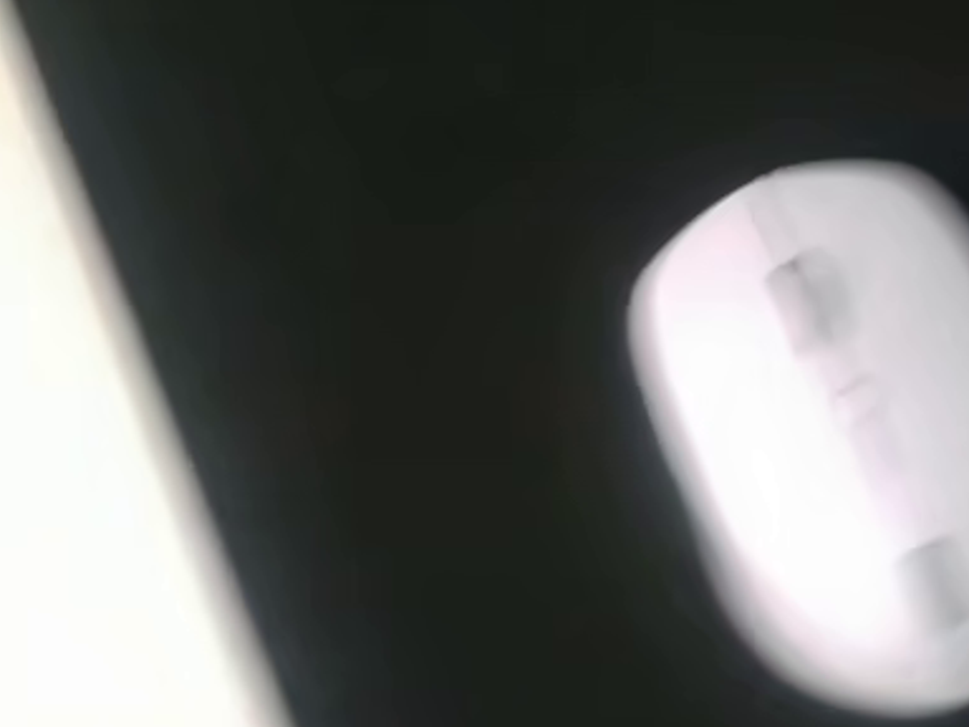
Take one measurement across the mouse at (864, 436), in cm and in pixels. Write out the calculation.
Physical size: about 10.2 cm
Opposite edges: (766, 174), (966, 706)
Apparent size = sqrt((966 - 766)^2 + (706 - 174)^2) = 568 px
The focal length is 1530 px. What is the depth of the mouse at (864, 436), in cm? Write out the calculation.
Distance = focal length * physical size / apparent size = 1530 * 10.2 / 568 = 27.5 cm
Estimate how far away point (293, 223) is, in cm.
29.3
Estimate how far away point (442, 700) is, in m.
0.30
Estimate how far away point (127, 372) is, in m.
0.31
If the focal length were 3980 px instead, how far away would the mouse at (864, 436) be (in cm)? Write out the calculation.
Distance = focal length * physical size / apparent size = 3980 * 10.2 / 568 = 71.5 cm
